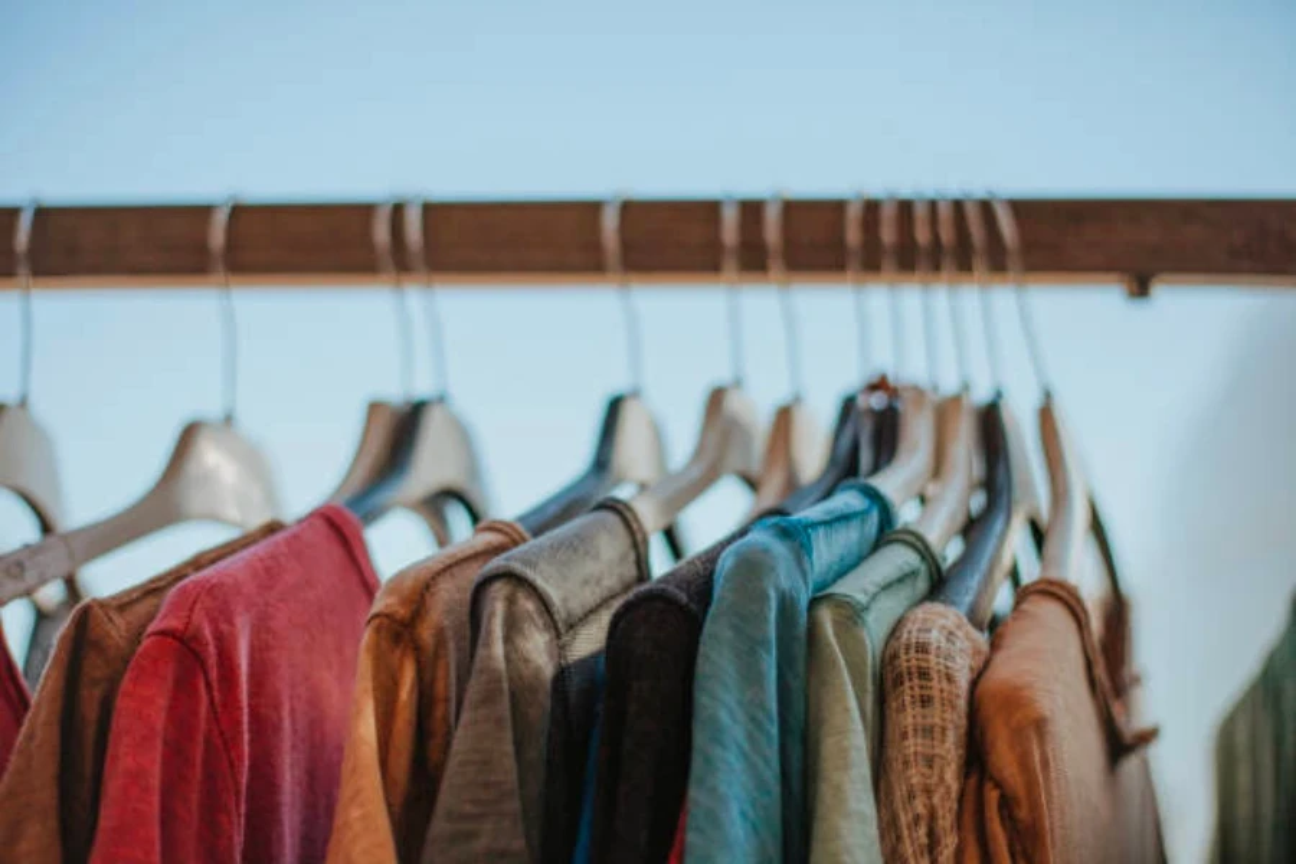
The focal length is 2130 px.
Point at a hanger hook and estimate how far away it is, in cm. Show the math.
Position in the image: (225, 303)
Edges: (219, 205), (231, 421)
Size in pixels = sqrt((231 - 219)^2 + (421 - 205)^2) = 216 px
Actual size: about 9.2 cm
Depth = focal length * actual size / size in pixels = 2130 * 9.2 / 216 = 90.7 cm
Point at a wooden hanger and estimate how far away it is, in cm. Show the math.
Position in the image: (1050, 431)
Edges: (1007, 203), (1073, 575)
Size in pixels = sqrt((1073 - 1007)^2 + (575 - 203)^2) = 378 px
Actual size: about 15.2 cm
Depth = focal length * actual size / size in pixels = 2130 * 15.2 / 378 = 85.7 cm
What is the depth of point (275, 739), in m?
0.678
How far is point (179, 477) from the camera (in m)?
0.839
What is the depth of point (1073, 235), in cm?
90.2
